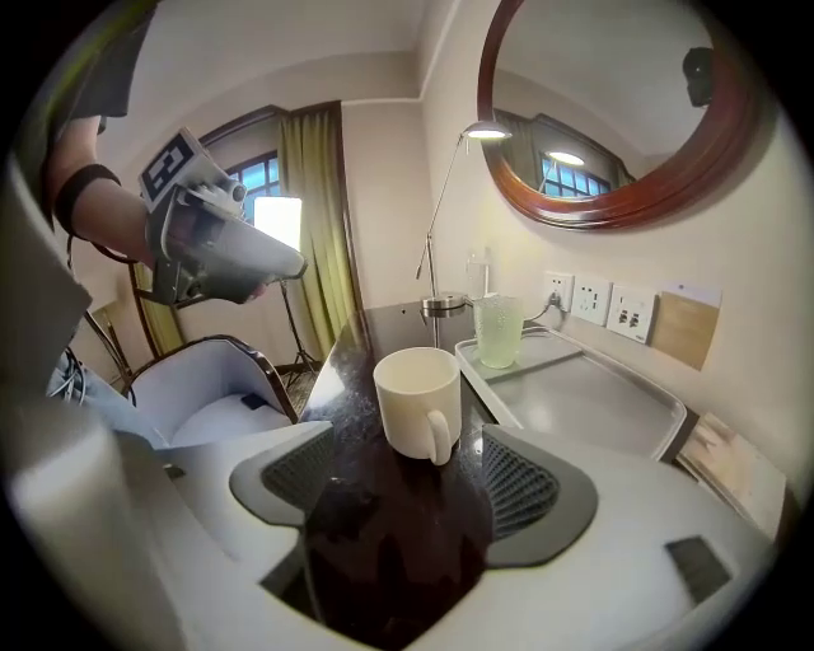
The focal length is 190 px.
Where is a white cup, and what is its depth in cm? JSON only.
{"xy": [416, 380], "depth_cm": 20.1}
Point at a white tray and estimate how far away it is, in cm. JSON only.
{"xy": [561, 387], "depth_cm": 22.1}
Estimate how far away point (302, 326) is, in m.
1.541
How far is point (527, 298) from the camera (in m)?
0.522
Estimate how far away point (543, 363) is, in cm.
26.9
